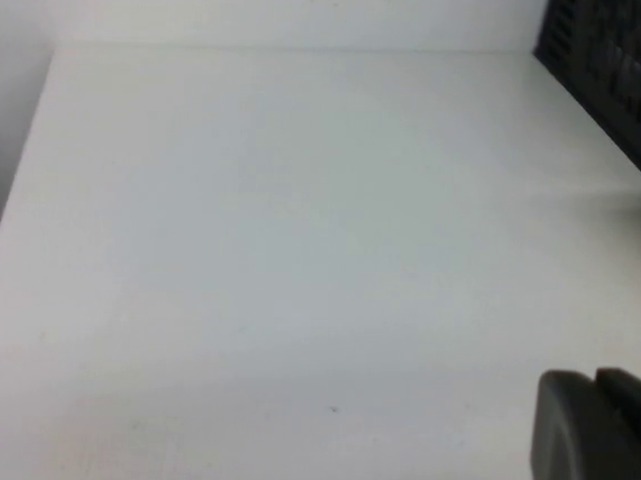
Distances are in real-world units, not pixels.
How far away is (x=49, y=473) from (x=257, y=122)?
11.24 inches

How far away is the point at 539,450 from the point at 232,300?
0.791 ft

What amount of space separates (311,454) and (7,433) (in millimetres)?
120

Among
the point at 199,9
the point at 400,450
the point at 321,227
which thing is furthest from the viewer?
the point at 199,9

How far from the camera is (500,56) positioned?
606 mm

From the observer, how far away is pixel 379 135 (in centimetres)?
48.2

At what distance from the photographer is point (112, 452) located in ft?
0.874

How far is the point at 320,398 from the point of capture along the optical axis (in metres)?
0.297

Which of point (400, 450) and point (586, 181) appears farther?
point (586, 181)

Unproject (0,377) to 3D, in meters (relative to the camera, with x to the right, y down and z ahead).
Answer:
(-0.135, 0.058, 0.288)

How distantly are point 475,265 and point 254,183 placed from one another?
0.469ft

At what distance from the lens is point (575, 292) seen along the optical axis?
37.0 cm

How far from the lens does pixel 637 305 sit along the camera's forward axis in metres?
0.366

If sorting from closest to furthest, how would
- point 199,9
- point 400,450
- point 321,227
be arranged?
1. point 400,450
2. point 321,227
3. point 199,9

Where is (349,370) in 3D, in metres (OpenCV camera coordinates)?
(0.013, 0.060, 0.311)

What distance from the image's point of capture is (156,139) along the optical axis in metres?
0.449

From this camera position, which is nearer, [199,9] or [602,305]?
[602,305]

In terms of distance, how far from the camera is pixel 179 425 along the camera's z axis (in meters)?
0.279

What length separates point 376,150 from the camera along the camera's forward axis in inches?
18.31

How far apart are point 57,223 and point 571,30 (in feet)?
1.397

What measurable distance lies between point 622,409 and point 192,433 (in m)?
0.214

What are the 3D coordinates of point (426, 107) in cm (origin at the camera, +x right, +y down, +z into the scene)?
(8.1, -10.2, 52.2)

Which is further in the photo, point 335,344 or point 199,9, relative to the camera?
point 199,9
